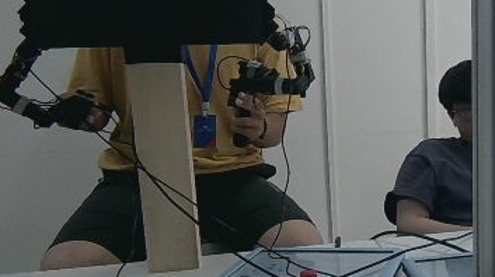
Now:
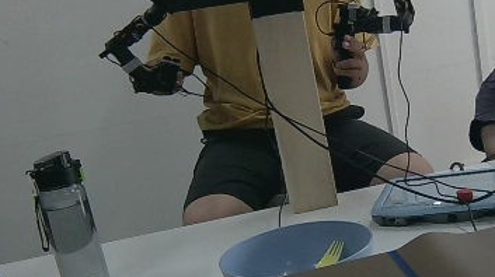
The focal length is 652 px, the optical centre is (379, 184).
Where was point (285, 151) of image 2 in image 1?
[145, 205]
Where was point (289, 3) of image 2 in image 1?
[167, 53]
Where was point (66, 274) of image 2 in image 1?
out of view
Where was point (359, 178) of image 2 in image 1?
[243, 240]
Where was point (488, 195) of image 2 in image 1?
out of view
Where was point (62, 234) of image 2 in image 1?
out of view
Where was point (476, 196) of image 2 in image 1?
out of view
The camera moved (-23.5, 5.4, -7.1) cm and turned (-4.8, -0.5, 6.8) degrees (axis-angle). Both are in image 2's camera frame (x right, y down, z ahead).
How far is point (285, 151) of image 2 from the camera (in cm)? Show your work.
In image 1: (145, 205)
Lens distortion: small
With the camera's turn undone = (145, 205) rotated by (4.8, 0.5, -6.8) degrees = (152, 178)
Shift in x = 152 − 285 = -133 px
Pixels from centre = 152 − 379 = -227 px
Depth = (focal length × move right − pixels from centre × move ahead) / shift = (652 × (-23.5) − (-227) × (-7.1)) / (-133) = (-15322 − 1611.7) / (-133) = -16933.7 / (-133) = 127.3 cm
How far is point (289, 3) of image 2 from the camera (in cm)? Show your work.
In image 1: (167, 53)
Lens distortion: small
With the camera's turn undone = (167, 53) rotated by (4.8, 0.5, -6.8) degrees = (152, 22)
Shift in x = 152 − 289 = -137 px
Pixels from centre = 152 − 379 = -227 px
Depth = (focal length × move right − pixels from centre × move ahead) / shift = (652 × (-23.5) − (-227) × (-7.1)) / (-137) = (-15322 − 1611.7) / (-137) = -16933.7 / (-137) = 123.6 cm
